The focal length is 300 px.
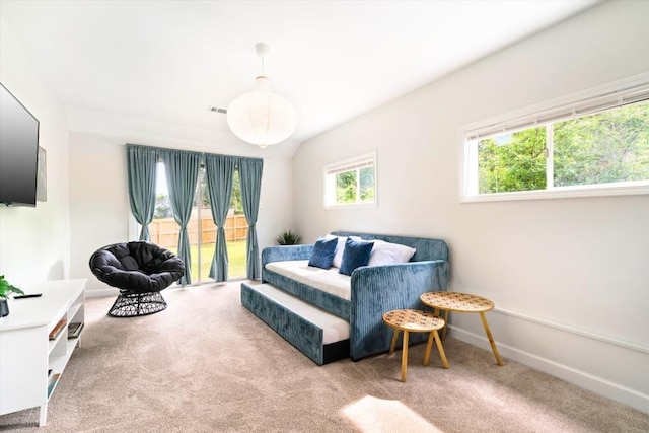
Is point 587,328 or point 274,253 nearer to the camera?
point 587,328

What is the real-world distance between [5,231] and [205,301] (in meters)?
2.34

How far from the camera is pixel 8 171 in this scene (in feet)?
6.49

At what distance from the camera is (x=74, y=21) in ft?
7.32

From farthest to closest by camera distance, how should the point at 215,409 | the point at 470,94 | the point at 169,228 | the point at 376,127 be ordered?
the point at 169,228
the point at 376,127
the point at 470,94
the point at 215,409

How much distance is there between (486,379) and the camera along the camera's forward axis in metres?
2.19

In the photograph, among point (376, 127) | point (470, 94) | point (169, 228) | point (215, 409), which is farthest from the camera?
point (169, 228)

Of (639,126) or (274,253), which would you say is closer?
(639,126)

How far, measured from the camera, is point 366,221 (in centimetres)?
421

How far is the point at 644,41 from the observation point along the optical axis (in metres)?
1.85

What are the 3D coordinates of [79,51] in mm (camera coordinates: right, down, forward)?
(-2131, -1438, 2625)

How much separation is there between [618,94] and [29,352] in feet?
12.5

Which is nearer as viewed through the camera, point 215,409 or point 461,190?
point 215,409

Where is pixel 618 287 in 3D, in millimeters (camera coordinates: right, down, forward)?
(1911, 462, 1964)

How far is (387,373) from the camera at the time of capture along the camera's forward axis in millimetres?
2258

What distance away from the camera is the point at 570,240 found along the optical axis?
2.18m

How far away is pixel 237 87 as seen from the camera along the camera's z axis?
3385 mm

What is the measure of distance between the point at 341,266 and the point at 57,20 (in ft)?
10.4

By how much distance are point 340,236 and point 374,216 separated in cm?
64

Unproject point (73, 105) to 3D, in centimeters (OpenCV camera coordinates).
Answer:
(-334, -147, 402)

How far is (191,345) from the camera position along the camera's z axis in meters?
2.79

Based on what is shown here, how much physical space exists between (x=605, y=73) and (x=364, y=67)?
181cm

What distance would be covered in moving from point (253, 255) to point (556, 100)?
482cm
